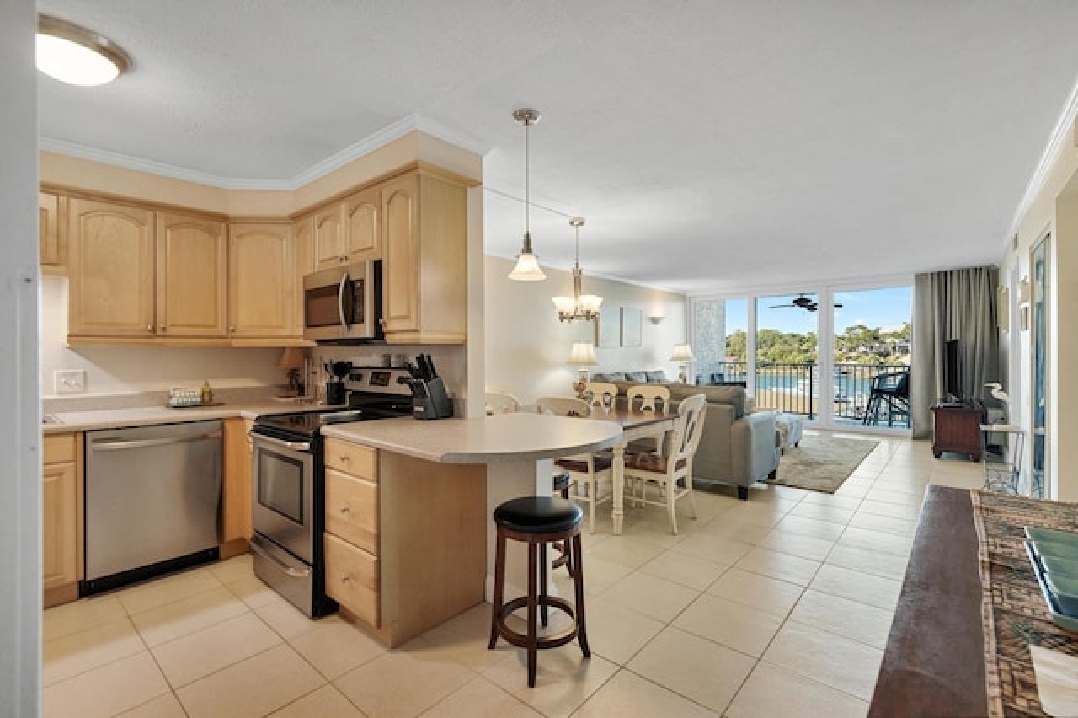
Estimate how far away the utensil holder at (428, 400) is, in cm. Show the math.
Edge pixels: (410, 399), (452, 399)
Real size ≈ 21.5 cm
Size in pixels = 452 - 410 = 42 px
Focal length ≈ 500 px
Depth = focal length · real size / size in pixels = 500 · 21.5 / 42 = 256.0 cm
